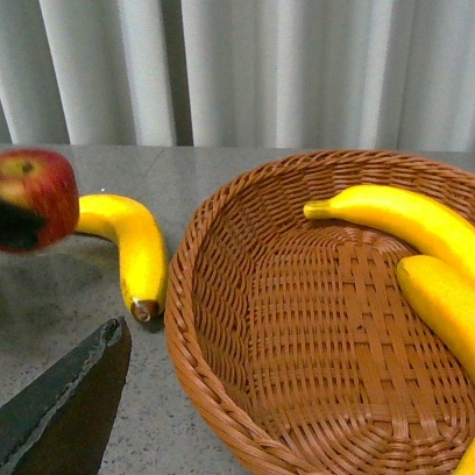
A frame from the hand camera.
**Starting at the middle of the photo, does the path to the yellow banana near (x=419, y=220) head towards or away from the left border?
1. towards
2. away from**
2

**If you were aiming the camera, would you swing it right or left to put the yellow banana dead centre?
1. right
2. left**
1

